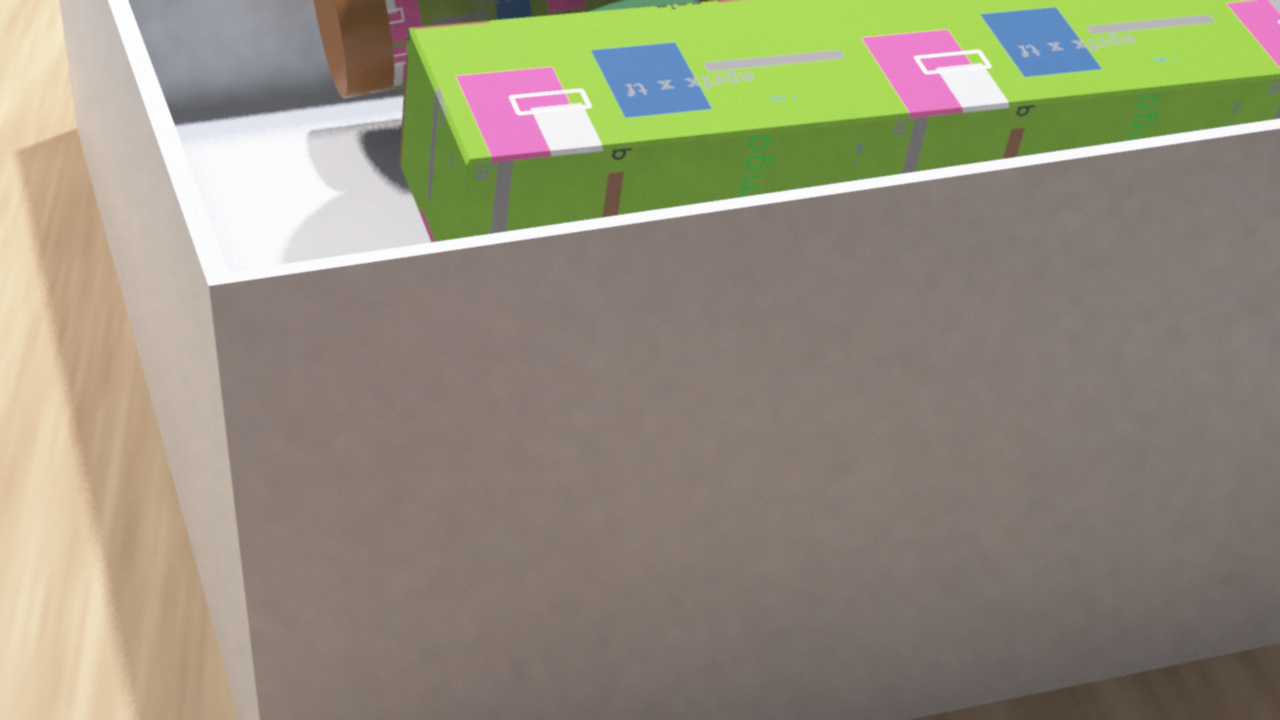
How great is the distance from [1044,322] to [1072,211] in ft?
0.07

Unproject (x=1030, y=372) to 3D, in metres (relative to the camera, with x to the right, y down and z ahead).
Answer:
(0.076, 0.002, 0.474)

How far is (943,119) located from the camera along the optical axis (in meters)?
0.49

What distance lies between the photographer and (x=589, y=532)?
460 millimetres

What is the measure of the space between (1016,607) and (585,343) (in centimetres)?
11.6

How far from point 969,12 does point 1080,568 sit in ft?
0.39

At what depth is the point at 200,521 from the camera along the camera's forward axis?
528mm

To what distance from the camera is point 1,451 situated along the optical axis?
61.5cm

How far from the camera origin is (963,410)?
1.552 feet

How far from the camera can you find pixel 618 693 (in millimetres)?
478

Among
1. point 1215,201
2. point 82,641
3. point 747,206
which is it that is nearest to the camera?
point 747,206

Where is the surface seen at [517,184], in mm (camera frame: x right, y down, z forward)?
(-23, -33, 467)

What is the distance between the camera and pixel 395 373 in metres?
0.43

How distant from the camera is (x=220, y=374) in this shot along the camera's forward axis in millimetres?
423

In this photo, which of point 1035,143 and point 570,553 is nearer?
point 570,553

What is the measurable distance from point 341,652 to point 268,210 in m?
0.31

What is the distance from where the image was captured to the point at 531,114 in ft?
1.55

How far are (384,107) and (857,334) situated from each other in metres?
0.39

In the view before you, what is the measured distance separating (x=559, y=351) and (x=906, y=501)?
0.08 metres

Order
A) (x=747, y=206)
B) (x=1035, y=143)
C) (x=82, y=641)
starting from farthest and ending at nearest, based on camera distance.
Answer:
(x=82, y=641) > (x=1035, y=143) > (x=747, y=206)

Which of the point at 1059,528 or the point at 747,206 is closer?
the point at 747,206

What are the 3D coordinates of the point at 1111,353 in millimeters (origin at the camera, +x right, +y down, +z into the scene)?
(92, -1, 478)
